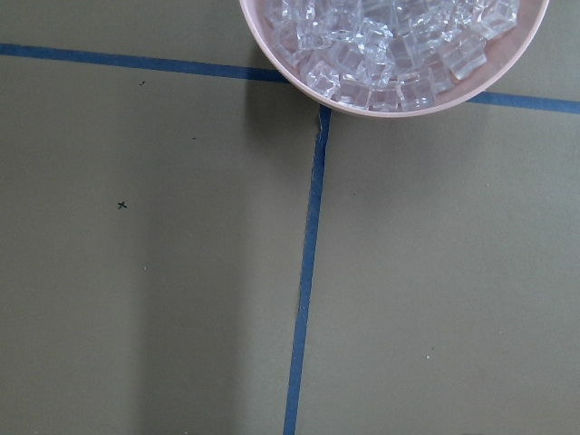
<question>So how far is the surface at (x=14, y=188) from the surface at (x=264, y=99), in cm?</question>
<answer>23.3</answer>
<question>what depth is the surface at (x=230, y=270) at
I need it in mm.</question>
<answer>368</answer>
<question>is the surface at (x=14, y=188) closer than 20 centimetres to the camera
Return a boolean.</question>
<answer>False</answer>
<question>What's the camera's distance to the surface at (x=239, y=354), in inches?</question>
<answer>14.5</answer>
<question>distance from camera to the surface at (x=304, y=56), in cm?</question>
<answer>30.6</answer>
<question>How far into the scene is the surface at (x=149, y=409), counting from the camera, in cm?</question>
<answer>37.2</answer>
